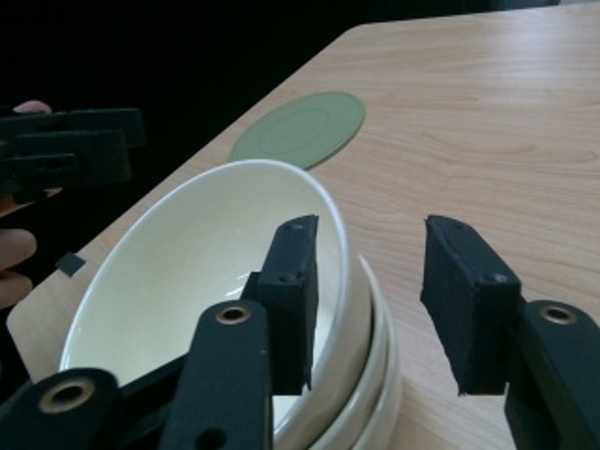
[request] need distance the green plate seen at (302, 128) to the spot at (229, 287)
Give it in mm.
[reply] ~269 millimeters
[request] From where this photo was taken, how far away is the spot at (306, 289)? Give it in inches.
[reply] ~3.0 inches
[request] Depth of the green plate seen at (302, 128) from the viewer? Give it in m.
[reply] ~0.445 meters
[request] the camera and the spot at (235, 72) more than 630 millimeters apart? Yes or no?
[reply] Yes
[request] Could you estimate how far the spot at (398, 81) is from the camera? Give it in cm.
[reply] ~44.4 centimeters
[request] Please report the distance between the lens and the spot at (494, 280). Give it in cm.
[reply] ~7.2 centimeters
